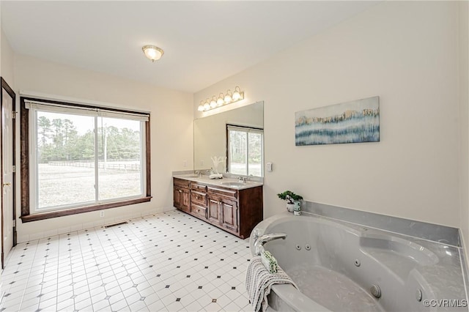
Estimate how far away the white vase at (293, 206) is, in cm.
259.0
